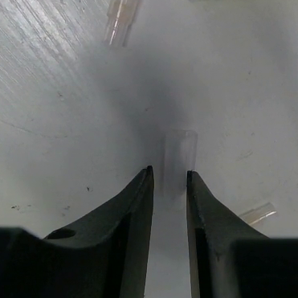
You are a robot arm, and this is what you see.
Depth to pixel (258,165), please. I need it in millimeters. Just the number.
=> 157
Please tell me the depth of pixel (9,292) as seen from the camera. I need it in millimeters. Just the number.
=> 42
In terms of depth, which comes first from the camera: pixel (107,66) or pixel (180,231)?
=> pixel (107,66)
